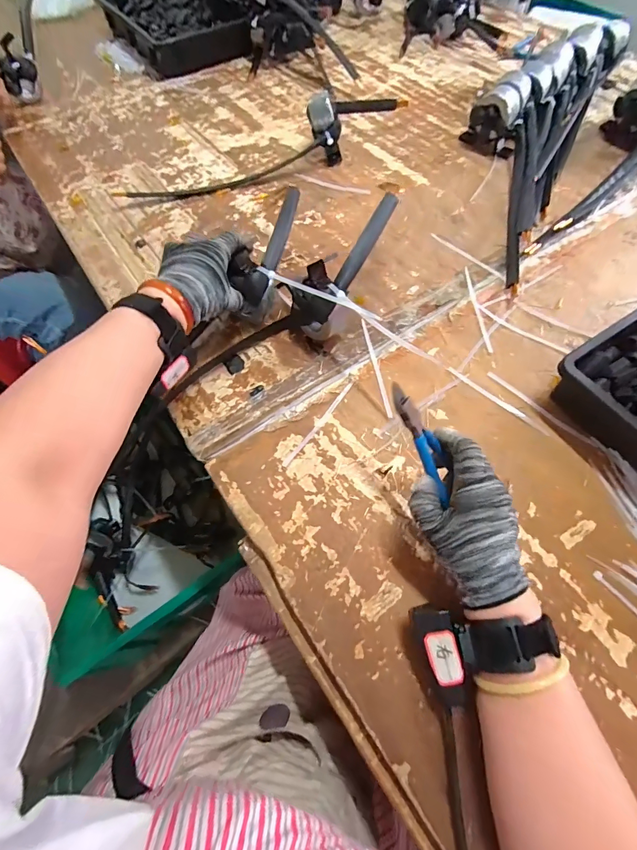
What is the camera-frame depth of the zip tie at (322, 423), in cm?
44.7
